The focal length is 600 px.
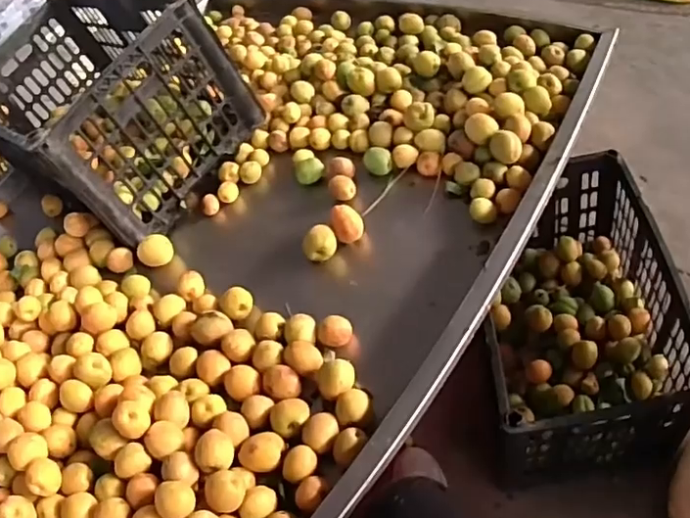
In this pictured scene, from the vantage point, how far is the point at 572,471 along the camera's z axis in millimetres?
900

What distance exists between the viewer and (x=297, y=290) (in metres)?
0.820

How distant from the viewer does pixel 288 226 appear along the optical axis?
2.999ft

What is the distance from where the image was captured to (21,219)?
1129 millimetres

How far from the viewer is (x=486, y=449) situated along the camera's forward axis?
973mm

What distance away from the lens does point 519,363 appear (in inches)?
39.40

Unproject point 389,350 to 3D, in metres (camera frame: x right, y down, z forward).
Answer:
(0.054, 0.107, 0.710)

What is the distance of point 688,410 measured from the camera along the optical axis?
780 mm

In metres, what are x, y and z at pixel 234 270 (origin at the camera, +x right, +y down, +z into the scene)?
(-0.162, 0.016, 0.875)

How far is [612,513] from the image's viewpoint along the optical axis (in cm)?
85.4

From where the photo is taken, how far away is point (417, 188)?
0.879 metres
